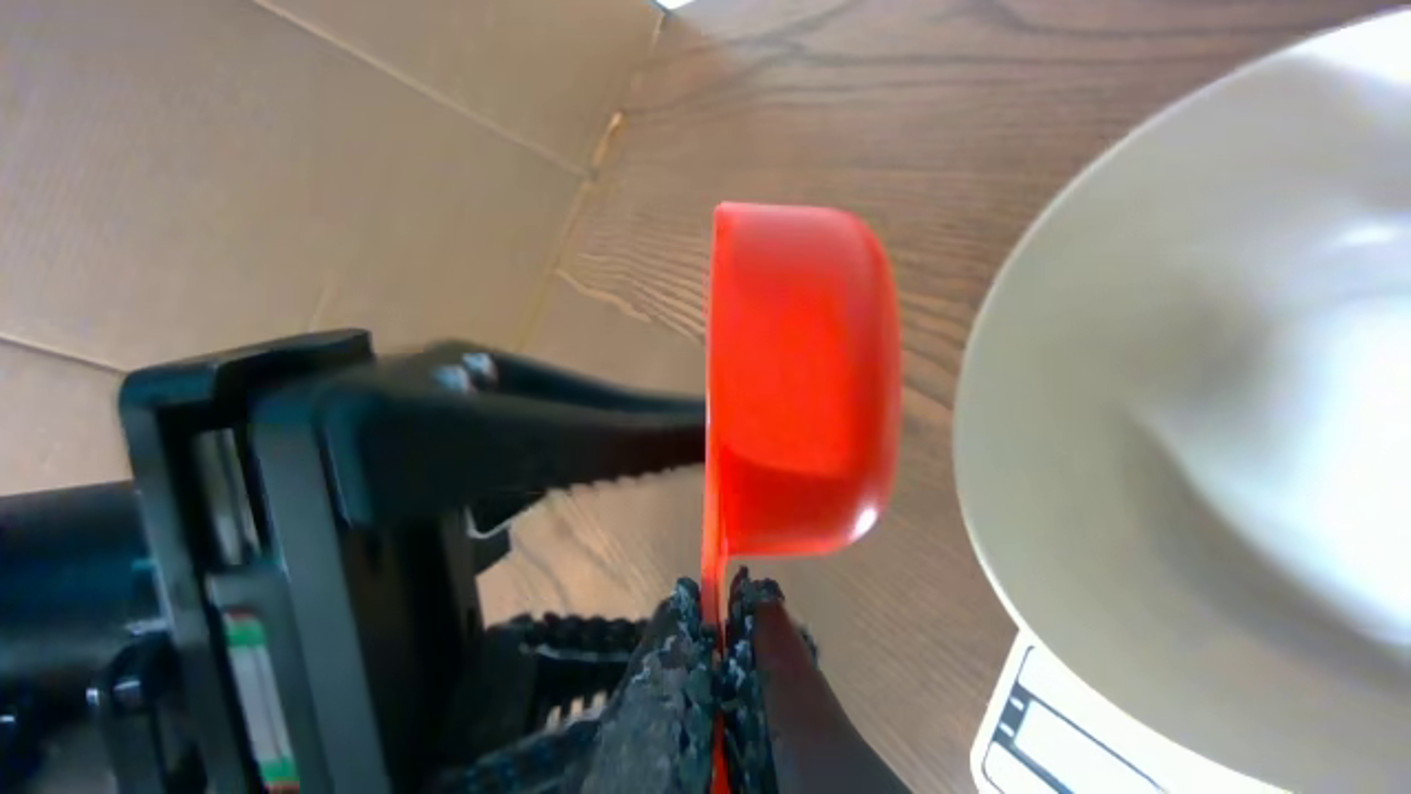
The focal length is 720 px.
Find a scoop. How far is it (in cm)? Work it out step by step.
Position in the image: (805, 334)
Endpoints: (798, 554), (808, 208)
Apparent span = √((808 - 798)² + (554 - 208)²) = 346 px
Physical span ≈ 5.2 cm
Depth = focal length × physical span / apparent span = 720 × 5.2 / 346 = 10.8 cm
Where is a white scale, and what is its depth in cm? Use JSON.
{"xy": [1061, 746], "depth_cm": 23.8}
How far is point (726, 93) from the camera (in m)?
0.643
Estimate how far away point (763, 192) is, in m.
0.536
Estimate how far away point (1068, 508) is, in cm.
21.0
